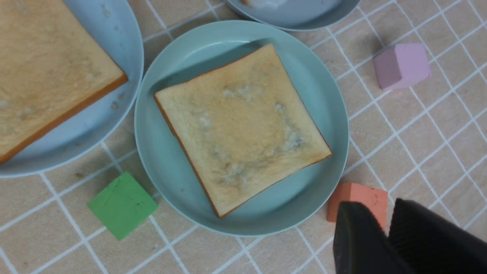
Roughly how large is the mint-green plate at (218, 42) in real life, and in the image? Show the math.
Physical size: about 18.6 cm
Opposite edges: (241, 20), (241, 235)
Size in pixels = 235 - 20 = 215 px
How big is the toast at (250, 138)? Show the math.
Physical size: about 10.9 cm
Opposite edges: (213, 70), (274, 183)
Size in pixels = sqrt((274 - 213)^2 + (183 - 70)^2) = 128 px
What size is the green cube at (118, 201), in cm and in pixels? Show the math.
Physical size: about 3.5 cm
Opposite edges: (106, 187), (139, 224)
Size in pixels = sqrt((139 - 106)^2 + (224 - 187)^2) = 50 px
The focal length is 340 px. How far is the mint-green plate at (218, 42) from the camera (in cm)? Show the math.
Distance from the camera = focal length * physical size / size in pixels = 340 * 18.6 / 215 = 29.4 cm
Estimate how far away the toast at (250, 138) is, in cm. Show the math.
Distance from the camera = focal length * physical size / size in pixels = 340 * 10.9 / 128 = 29.0 cm
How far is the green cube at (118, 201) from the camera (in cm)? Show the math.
Distance from the camera = focal length * physical size / size in pixels = 340 * 3.5 / 50 = 23.8 cm
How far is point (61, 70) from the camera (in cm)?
26.3
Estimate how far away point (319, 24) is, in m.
0.336
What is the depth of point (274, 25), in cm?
32.4
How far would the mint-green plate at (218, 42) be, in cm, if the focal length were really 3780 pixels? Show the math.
Distance from the camera = focal length * physical size / size in pixels = 3780 * 18.6 / 215 = 327.0 cm
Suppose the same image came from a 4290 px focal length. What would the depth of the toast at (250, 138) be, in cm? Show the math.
Distance from the camera = focal length * physical size / size in pixels = 4290 * 10.9 / 128 = 365.3 cm
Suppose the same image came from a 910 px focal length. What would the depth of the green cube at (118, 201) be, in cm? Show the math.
Distance from the camera = focal length * physical size / size in pixels = 910 * 3.5 / 50 = 63.7 cm
